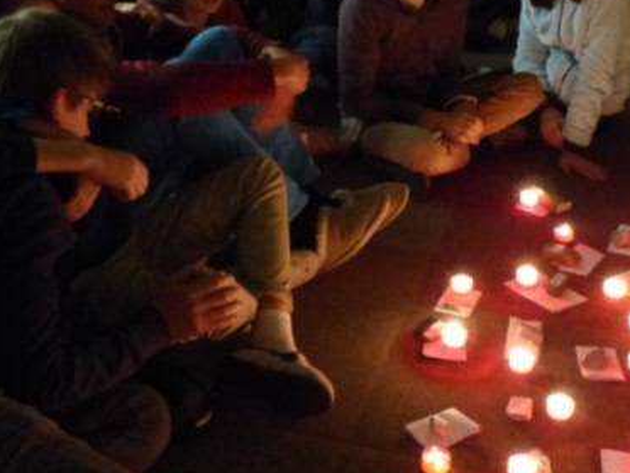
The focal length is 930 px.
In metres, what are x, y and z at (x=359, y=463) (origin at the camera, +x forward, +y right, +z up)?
(2.00, 0.10, -0.49)

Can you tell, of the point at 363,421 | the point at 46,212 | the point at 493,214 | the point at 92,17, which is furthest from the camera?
the point at 493,214

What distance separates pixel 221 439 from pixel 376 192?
985 mm

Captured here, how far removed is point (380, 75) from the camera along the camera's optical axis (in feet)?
11.0

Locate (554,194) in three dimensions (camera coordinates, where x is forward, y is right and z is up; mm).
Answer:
(3227, 843, 149)

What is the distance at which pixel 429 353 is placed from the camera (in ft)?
7.64

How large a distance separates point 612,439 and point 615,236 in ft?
3.14

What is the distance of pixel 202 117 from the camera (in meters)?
2.44

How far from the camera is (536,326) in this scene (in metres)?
2.42

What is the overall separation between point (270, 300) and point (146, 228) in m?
0.36

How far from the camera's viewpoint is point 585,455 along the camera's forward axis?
2.01 meters

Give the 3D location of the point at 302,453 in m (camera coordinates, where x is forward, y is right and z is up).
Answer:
(2.03, -0.03, -0.48)

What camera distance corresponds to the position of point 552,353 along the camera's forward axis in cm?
235

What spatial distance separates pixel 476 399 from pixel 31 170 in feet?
3.78

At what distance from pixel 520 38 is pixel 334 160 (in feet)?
3.03

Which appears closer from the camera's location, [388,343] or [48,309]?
[48,309]

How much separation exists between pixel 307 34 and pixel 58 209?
8.20ft

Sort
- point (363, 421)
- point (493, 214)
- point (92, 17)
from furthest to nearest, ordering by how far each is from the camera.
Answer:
point (493, 214) → point (92, 17) → point (363, 421)

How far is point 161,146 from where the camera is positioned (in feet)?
8.05

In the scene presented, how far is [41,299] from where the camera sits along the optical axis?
1592 millimetres

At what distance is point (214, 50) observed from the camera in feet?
8.38

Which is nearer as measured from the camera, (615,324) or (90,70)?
(90,70)

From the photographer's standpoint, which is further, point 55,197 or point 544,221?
point 544,221
